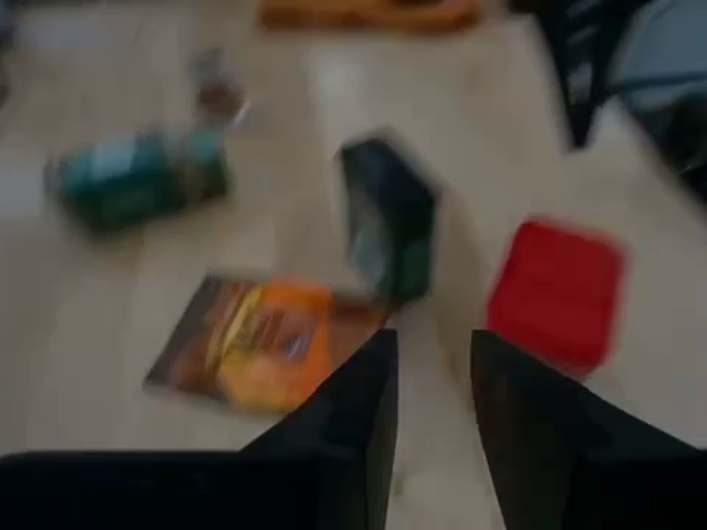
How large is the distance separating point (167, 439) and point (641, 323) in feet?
0.846

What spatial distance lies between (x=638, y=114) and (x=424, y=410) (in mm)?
307

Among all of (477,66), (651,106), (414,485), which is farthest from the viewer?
(477,66)

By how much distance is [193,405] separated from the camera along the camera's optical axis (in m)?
0.247

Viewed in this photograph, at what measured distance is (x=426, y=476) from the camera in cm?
21.5

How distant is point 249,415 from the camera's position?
23.8cm

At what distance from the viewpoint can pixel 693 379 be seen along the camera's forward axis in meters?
0.232

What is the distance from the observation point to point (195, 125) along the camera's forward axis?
40.2 centimetres

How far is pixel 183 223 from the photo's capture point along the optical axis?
1.088ft

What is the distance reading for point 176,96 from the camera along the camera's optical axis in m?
0.431

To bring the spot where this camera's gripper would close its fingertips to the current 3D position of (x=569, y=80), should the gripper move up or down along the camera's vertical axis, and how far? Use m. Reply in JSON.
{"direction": "up", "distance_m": 0.092}

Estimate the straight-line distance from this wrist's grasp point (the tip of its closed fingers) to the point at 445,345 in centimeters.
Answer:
15.4

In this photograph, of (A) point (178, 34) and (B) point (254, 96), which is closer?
(B) point (254, 96)

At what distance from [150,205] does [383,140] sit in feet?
0.564

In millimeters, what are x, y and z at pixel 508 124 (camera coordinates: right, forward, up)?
(125, 375, 113)

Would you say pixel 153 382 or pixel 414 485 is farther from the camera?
pixel 153 382

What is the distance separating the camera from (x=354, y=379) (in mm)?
80

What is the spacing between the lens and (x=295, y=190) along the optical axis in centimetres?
34.4

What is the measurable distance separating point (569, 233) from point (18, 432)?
0.279 m

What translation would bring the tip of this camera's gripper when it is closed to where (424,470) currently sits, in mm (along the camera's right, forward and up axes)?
(14, 109, -75)

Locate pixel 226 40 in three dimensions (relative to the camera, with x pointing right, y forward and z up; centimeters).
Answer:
(-12.7, 49.0, 22.5)

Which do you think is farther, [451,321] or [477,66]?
[477,66]

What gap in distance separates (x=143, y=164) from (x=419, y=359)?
20.8 centimetres

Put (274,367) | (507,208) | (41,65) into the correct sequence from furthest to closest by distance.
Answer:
(41,65) > (507,208) > (274,367)

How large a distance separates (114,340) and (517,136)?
31.2cm

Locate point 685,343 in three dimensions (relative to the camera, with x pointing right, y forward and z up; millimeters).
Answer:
(181, 245, -43)

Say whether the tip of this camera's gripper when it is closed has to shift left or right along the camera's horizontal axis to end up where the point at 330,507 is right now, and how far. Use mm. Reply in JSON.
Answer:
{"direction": "left", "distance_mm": 21}
